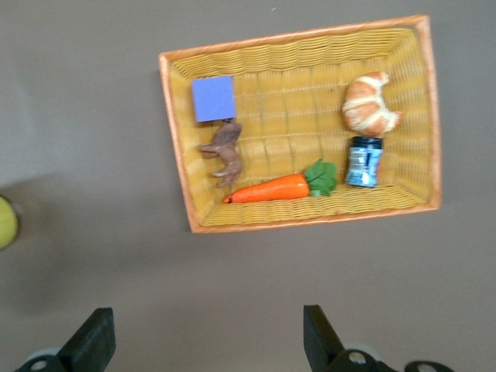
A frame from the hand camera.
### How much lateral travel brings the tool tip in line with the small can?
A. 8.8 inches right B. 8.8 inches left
A

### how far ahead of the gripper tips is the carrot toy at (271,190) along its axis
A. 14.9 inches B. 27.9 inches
A

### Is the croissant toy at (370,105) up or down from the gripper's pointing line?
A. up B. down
A

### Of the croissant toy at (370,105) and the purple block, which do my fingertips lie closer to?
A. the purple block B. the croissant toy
A

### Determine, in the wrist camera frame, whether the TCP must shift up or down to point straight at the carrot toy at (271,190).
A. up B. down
A

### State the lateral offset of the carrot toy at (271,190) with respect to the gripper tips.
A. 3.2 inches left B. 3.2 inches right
B

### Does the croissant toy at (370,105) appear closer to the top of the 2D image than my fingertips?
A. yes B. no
A

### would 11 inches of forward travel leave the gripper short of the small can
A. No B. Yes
B

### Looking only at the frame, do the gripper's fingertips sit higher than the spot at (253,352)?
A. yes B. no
A

